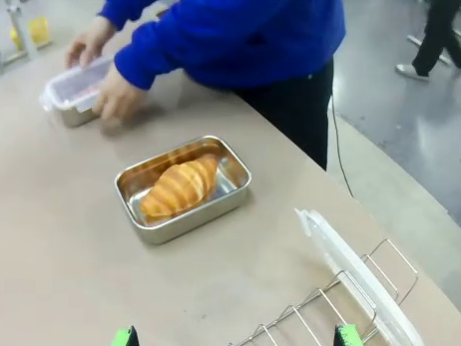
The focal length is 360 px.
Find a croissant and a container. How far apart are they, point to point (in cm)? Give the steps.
Croissant: pixel (186, 183), depth ≈ 54.3 cm
Container: pixel (135, 179), depth ≈ 55.7 cm
Difference in the image plane ≈ 8.2 cm
Depth difference = 55.7 - 54.3 = 1.4 cm
Total distance = √(difference in the image plane² + depth difference²) = √(8.2² + 1.4²) = 8.3 cm
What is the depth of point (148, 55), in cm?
54.8
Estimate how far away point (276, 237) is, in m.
0.525
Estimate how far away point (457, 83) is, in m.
2.248
